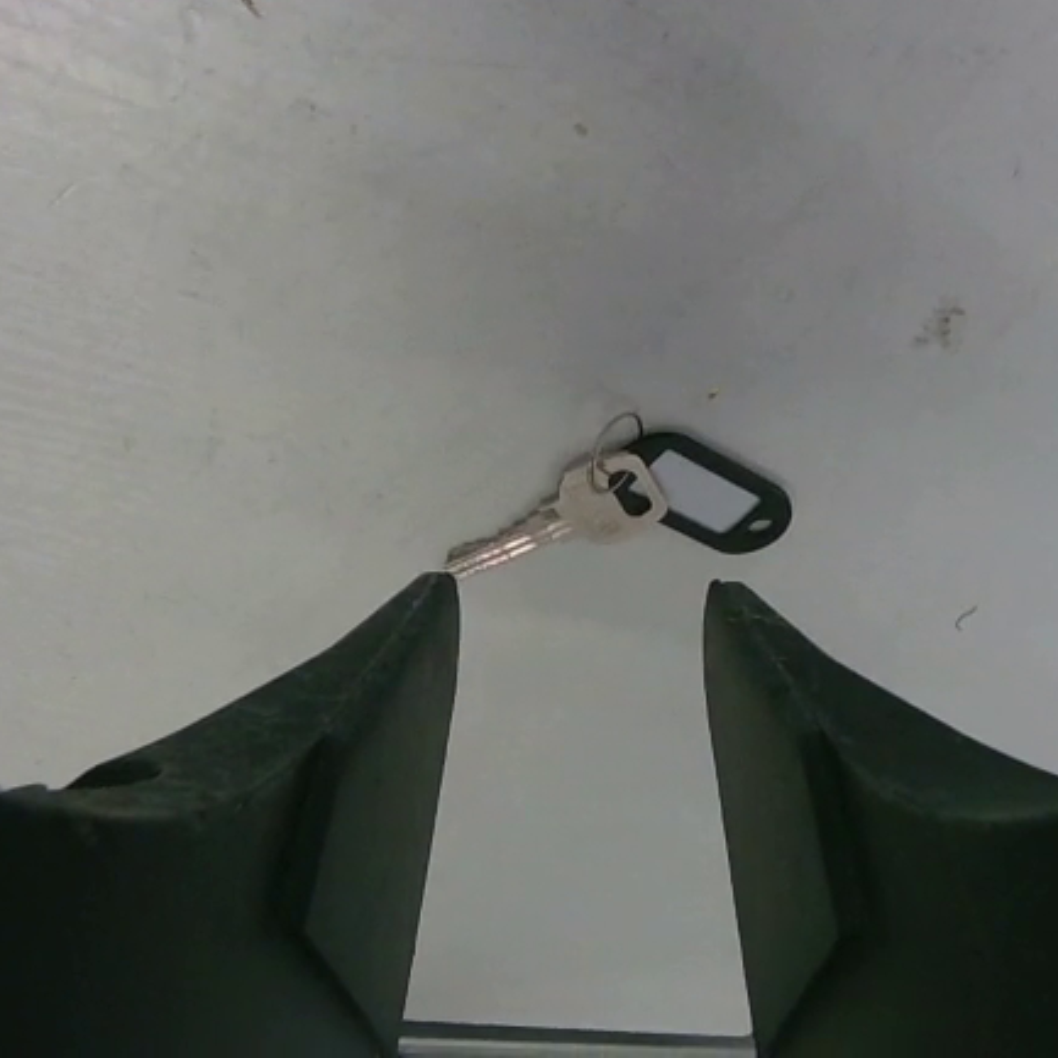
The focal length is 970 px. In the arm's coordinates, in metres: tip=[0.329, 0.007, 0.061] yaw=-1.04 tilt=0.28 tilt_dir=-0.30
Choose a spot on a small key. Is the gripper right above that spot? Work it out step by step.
Small key: at (590, 514)
Spot straight below the gripper: (524, 385)
Gap right in the image ≈ 0.013 m
Gap up in the image ≈ -0.035 m
Image right, in the arm's axes = (cos(yaw), sin(yaw)) = (cos(-1.04), sin(-1.04)) = (0.506, -0.862)
Image up, in the arm's axes = (-sin(yaw), cos(yaw)) = (0.862, 0.506)
Move = gap right * image right + gap up * image up = 0.013 * (0.506, -0.862) + (-0.035) * (0.862, 0.506) = (-0.024, -0.029) m
New position = tip + move = (0.329, 0.007) + (-0.024, -0.029) = (0.305, -0.022) m
Length of the move = sqrt((-0.024)^2 + (-0.029)^2) = 0.038 m
Lined up (within 0.02 m)? 0.038 >= 0.02, so no
